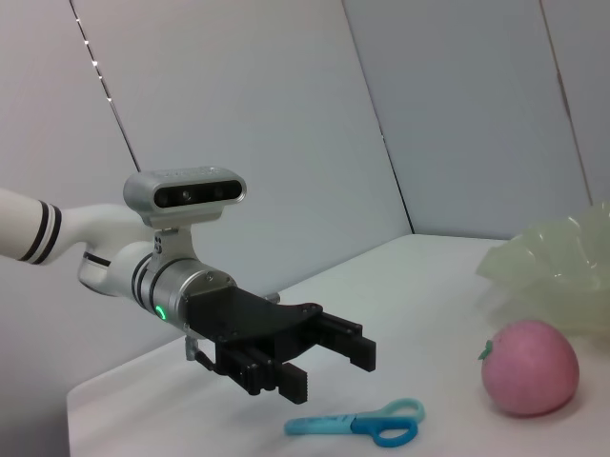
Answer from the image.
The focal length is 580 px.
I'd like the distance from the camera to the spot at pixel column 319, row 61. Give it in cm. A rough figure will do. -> 93 centimetres from the camera.
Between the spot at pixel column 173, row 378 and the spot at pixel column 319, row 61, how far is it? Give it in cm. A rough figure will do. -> ~53 centimetres
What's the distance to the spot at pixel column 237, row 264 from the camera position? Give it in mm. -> 902 millimetres.
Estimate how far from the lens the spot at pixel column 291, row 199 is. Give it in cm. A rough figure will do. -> The spot at pixel column 291, row 199 sits about 93 centimetres away.
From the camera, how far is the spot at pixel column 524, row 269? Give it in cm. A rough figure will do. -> Somewhere near 58 centimetres.
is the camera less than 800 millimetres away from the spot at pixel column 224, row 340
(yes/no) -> yes
